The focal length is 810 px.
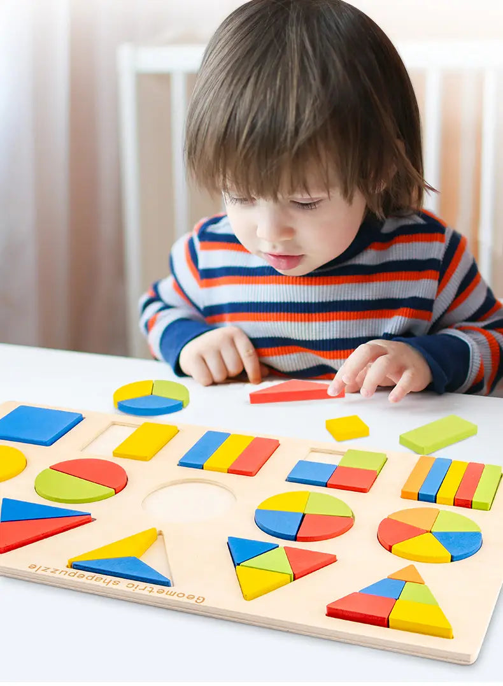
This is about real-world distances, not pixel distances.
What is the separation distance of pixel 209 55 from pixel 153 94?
0.86 meters

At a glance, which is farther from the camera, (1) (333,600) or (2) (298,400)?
(2) (298,400)

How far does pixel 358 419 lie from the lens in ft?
2.18

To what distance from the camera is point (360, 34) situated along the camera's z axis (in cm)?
69

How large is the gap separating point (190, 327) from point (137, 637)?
0.52 m

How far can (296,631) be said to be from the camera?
0.39m

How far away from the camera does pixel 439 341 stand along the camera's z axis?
81 centimetres

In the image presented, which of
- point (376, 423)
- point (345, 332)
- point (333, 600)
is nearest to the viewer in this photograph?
point (333, 600)

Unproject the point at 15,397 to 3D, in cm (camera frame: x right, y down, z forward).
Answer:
(-21, 5, 72)

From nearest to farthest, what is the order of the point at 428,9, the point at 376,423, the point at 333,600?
the point at 333,600 → the point at 376,423 → the point at 428,9

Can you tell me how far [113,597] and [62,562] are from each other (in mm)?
40

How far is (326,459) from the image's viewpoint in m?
0.58

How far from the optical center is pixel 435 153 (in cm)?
134

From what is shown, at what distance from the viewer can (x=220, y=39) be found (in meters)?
0.72

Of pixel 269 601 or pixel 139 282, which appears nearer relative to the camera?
pixel 269 601

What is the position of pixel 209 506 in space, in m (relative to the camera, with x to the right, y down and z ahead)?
(-0.03, 0.10, 0.51)

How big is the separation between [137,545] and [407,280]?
1.63 ft

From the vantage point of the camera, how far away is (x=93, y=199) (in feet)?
5.42

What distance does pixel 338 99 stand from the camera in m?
0.65

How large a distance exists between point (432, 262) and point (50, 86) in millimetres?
927

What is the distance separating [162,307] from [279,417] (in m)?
0.33

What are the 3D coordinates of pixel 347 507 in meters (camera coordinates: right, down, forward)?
(0.06, 0.10, 0.50)

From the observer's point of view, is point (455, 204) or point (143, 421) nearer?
point (143, 421)
